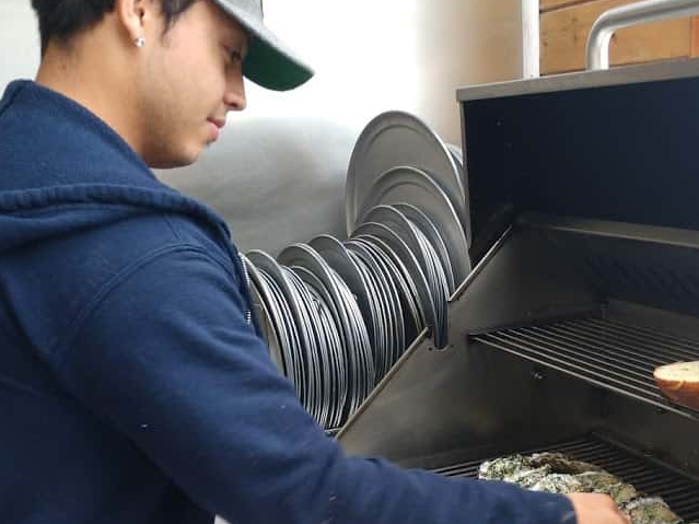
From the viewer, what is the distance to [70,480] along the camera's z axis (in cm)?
79

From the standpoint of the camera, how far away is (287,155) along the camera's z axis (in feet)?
7.63

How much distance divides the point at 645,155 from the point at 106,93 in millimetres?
772

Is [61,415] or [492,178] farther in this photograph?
[492,178]

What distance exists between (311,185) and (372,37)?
421mm

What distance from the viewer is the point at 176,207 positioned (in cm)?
78

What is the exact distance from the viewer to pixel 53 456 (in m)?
0.78

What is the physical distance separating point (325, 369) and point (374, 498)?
946mm

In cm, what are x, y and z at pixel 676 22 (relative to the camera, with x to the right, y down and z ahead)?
(79, -58, 223)

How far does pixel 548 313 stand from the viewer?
149 centimetres

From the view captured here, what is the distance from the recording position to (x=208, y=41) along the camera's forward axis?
884 mm

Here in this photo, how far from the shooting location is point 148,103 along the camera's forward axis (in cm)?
88

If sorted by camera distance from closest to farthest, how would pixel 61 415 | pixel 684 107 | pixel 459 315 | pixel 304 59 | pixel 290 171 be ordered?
1. pixel 61 415
2. pixel 304 59
3. pixel 684 107
4. pixel 459 315
5. pixel 290 171

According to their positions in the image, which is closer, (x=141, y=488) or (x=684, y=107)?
(x=141, y=488)

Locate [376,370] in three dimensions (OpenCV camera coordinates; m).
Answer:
(0.05, 0.21, 1.74)

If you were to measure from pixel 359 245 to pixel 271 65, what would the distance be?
869 millimetres

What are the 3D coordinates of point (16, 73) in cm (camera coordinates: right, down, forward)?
(-76, -42, 211)

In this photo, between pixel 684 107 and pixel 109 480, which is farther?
pixel 684 107

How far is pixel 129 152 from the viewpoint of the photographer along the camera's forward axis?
33.0 inches

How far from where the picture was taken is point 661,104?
1.24 metres

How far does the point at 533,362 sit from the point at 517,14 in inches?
58.1

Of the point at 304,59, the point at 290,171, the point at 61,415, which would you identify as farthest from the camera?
the point at 290,171

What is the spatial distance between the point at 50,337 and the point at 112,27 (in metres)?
0.30
